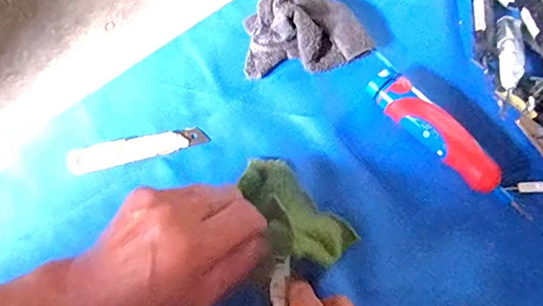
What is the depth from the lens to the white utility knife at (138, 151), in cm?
38.8
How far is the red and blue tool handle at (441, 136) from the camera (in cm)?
36.6
